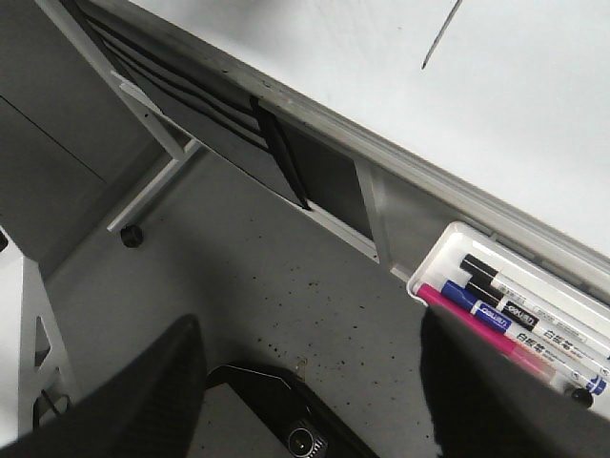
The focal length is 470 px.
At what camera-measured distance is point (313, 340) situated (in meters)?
1.169

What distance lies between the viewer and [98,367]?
128.7cm

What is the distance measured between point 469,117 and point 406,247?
1.145ft

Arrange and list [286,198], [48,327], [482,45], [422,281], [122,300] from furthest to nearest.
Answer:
[122,300] > [286,198] > [48,327] > [422,281] > [482,45]

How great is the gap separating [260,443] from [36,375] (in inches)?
18.17

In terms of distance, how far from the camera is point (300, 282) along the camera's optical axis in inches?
48.88

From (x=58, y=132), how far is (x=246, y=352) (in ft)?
2.371

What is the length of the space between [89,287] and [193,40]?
118.1 centimetres

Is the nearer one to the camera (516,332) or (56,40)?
(516,332)

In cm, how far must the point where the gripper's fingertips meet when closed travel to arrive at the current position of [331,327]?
108.1

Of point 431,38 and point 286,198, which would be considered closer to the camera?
point 431,38

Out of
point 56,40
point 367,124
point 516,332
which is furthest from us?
point 56,40

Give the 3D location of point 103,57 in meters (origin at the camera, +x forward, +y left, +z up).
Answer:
(1.019, 0.444, 0.349)

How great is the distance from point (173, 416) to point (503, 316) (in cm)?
37.5

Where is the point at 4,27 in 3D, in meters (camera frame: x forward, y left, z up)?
(0.928, 0.602, 0.379)

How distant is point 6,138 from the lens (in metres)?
1.086

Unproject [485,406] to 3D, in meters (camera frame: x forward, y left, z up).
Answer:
(0.079, -0.030, -0.031)

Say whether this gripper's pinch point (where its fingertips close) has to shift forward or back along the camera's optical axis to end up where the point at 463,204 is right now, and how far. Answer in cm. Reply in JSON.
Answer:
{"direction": "forward", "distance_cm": 18.4}

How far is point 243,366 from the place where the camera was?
109.3 cm

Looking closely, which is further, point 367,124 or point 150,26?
point 150,26

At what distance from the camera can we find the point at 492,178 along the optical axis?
0.946 feet

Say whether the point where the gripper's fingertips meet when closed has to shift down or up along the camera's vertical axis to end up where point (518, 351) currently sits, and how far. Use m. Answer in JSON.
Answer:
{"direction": "down", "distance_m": 0.080}

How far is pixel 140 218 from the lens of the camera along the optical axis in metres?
1.459

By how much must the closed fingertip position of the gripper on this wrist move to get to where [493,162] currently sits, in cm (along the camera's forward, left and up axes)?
(16.7, -11.1, 6.6)

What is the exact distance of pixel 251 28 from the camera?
1.222 feet

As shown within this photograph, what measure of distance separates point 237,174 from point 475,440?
139.5cm

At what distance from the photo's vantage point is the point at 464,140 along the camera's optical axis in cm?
29.1
